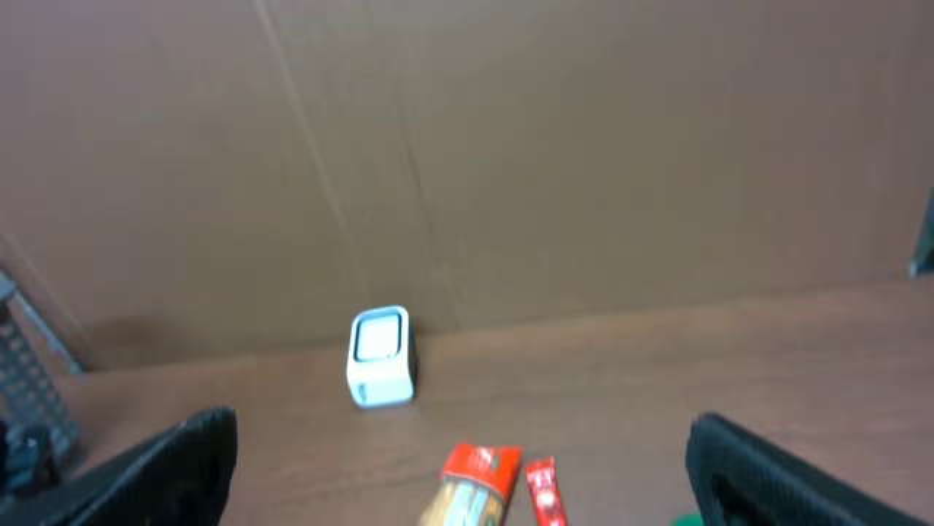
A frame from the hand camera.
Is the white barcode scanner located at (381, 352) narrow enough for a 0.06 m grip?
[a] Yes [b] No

b

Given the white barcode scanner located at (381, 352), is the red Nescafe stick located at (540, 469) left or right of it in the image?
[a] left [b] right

b

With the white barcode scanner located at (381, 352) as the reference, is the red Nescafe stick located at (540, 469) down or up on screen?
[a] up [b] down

b

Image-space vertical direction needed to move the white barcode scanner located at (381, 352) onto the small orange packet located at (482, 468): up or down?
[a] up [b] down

b

